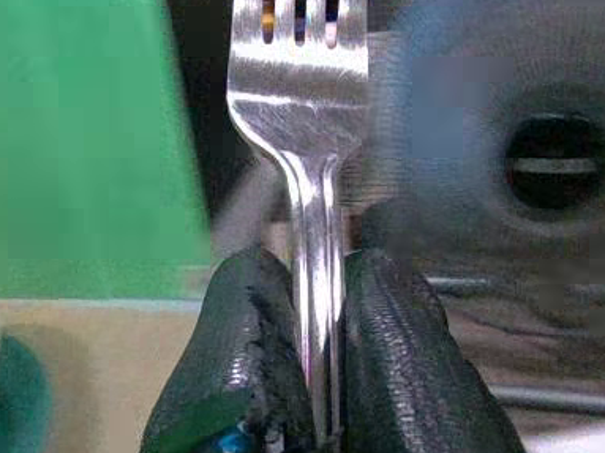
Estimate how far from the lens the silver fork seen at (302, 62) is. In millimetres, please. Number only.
120
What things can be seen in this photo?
A silver fork, two dark gripper fingers, a flat green object, a tan surface and a blurry bluish-grey object with a dark round opening.
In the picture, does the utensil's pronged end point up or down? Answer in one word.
Up
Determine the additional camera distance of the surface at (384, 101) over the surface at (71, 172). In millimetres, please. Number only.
265
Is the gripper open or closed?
The gripper is closed on the fork's handle.
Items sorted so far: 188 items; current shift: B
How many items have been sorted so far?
188 items
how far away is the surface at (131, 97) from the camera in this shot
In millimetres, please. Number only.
357
